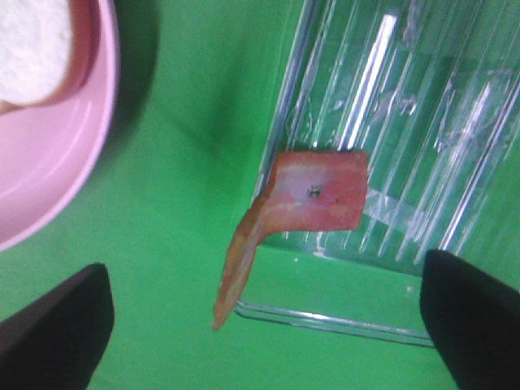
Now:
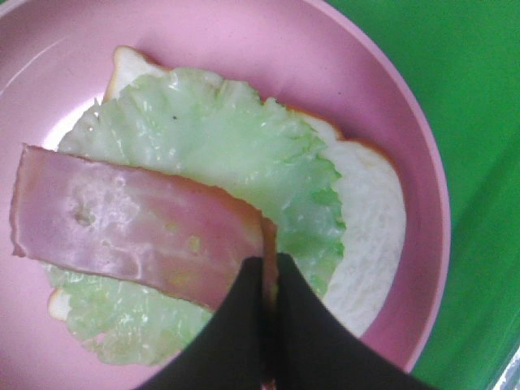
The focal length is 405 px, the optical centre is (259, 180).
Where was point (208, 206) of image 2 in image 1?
out of view
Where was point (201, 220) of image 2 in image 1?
out of view
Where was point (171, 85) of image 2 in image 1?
out of view
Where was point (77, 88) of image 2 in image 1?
out of view
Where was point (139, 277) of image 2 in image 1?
out of view
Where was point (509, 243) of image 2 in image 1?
out of view
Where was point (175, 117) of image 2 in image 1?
out of view
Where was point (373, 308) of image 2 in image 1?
[59, 35]
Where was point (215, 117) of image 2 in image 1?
out of view
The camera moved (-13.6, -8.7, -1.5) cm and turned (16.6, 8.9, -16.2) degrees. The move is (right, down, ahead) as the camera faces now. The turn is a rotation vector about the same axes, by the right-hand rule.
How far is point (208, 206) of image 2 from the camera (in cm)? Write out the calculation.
In image 1: out of view, so can't triangulate
Depth: about 13.6 cm
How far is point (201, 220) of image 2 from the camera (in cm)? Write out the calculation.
In image 1: out of view, so can't triangulate
Depth: about 13.6 cm
